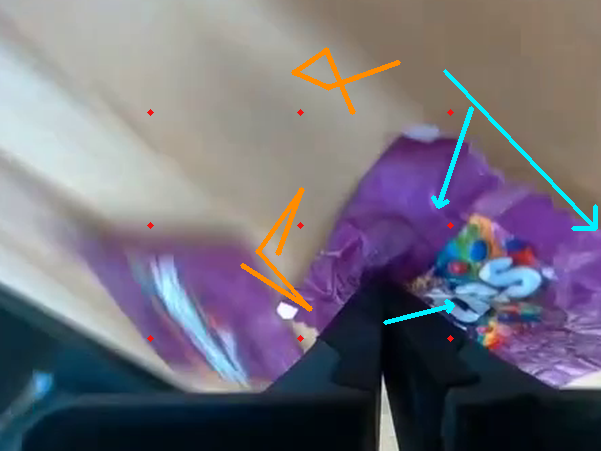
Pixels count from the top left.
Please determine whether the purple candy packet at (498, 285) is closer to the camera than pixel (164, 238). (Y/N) Y
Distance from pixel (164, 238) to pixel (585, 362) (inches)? 4.6 inches
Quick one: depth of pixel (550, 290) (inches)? 3.5 inches
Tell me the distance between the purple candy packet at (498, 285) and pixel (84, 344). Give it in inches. 7.3 inches
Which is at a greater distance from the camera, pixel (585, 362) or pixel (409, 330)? pixel (585, 362)
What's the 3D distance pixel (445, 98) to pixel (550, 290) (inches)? 1.9 inches
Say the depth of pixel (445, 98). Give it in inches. 2.9 inches
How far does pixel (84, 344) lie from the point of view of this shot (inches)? 8.2 inches
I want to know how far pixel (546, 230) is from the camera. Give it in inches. 3.3 inches
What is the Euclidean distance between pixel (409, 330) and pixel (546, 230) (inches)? 1.4 inches
